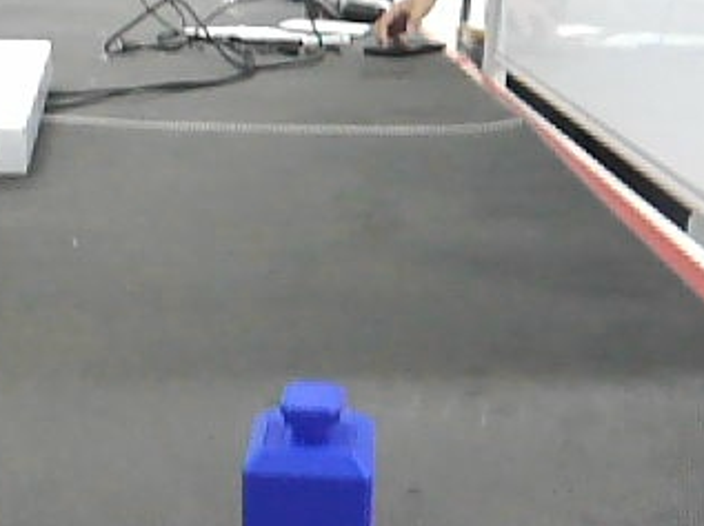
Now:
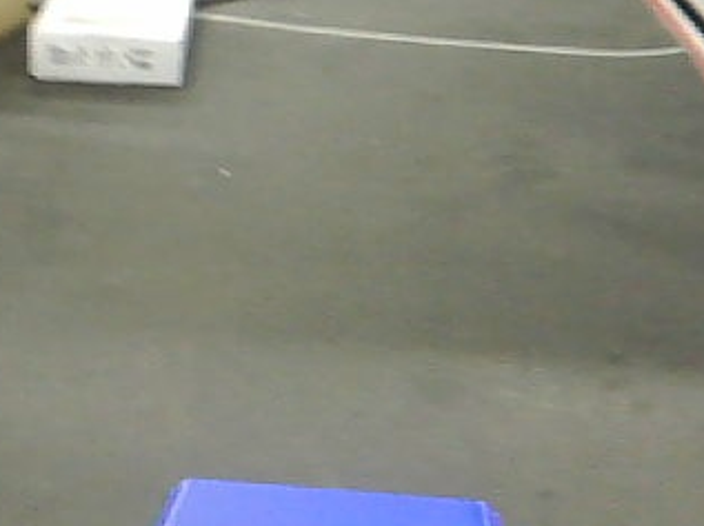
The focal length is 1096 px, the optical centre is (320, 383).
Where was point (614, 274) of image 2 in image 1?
[469, 301]
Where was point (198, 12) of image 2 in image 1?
[45, 114]
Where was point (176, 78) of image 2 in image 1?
[21, 167]
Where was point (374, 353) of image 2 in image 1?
[230, 384]
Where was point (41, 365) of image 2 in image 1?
out of view
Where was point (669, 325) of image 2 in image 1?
[526, 339]
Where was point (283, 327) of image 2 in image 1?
[133, 367]
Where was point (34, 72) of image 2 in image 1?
out of view
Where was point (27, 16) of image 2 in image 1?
out of view
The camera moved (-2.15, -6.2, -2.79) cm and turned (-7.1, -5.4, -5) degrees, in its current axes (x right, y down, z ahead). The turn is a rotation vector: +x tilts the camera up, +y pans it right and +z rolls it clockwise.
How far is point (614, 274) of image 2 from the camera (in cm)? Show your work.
Same point in image 1: (469, 301)
Lens distortion: small
Without the rotation = (469, 301) rotated by (7.1, 5.4, 5) degrees = (592, 178)
Shift in y = 178 - 274 = -96 px
Pixels from centre = 178 - 383 = -205 px
Depth = (focal length * move down - pixels from centre * move ahead) / shift = (1096 * (-6.2) - (-205) * (-2.79)) / (-96) = (-6795.2 - 571.95) / (-96) = -7367.15 / (-96) = 76.7 cm
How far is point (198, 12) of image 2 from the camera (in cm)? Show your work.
Same point in image 1: (45, 114)
Lens distortion: small
Without the rotation = (45, 114) rotated by (7.1, 5.4, 5) degrees = (175, -48)
Shift in y = -48 - 12 = -60 px
Pixels from centre = -48 - 383 = -431 px
Depth = (focal length * move down - pixels from centre * move ahead) / shift = (1096 * (-6.2) - (-431) * (-2.79)) / (-60) = (-6795.2 - 1202.49) / (-60) = -7997.69 / (-60) = 133.3 cm
